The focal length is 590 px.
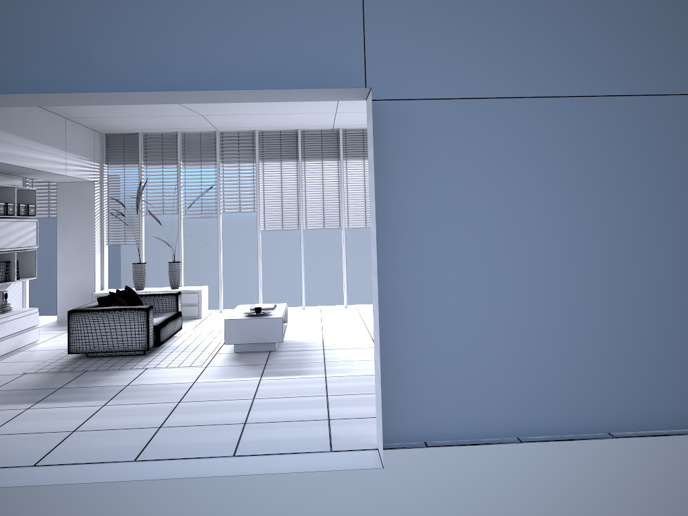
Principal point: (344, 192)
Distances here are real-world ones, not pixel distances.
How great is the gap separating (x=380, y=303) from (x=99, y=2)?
267 centimetres

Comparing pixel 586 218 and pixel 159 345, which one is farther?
pixel 159 345

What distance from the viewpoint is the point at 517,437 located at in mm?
3829

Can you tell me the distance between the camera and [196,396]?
497cm

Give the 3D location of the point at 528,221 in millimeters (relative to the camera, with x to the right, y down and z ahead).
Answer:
(1218, 193, 3912)

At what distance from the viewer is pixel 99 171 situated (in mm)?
9846

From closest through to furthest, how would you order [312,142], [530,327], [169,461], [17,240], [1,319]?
[169,461]
[530,327]
[1,319]
[17,240]
[312,142]

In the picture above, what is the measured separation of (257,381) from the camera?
212 inches

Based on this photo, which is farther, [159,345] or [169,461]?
[159,345]

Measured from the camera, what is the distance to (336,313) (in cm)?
941

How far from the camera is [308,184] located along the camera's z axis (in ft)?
33.3

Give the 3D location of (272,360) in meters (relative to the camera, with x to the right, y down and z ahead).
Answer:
(-0.75, 1.77, 6.24)

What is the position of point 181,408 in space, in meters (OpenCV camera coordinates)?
(-1.28, 1.70, 4.65)

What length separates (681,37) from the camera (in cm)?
404

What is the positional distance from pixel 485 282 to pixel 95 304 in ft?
16.4

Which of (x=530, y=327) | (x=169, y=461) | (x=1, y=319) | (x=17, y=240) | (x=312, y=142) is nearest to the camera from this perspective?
(x=169, y=461)

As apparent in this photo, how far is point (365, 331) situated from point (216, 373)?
2.50 m

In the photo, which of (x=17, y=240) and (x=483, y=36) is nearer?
(x=483, y=36)

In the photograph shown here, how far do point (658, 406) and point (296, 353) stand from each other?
12.2 ft

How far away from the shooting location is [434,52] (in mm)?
3946

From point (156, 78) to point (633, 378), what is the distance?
3.69 meters

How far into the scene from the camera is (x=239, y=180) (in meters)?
10.1

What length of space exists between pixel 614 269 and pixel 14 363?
6.09 metres
